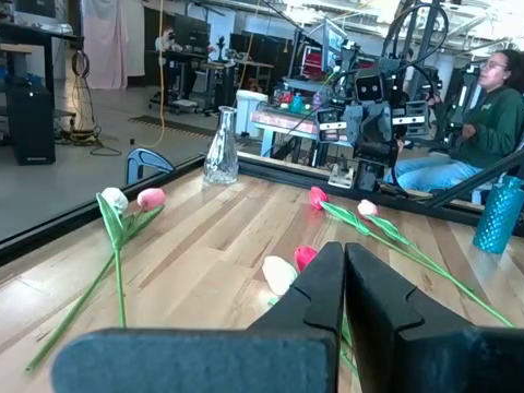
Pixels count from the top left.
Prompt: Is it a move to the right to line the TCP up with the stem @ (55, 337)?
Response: No.

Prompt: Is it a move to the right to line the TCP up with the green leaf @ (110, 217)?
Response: No.

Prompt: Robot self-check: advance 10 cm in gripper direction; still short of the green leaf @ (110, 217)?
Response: Yes.

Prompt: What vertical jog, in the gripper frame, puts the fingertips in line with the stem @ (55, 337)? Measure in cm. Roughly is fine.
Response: 15 cm down.

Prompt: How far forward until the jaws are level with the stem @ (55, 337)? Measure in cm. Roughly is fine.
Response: 13 cm.

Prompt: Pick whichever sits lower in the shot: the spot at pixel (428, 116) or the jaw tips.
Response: The jaw tips.

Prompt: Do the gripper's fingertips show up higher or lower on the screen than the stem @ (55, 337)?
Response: Higher.

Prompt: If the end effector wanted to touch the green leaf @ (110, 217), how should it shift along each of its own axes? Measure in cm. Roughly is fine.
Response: 25 cm to the left, 11 cm down and 29 cm forward.

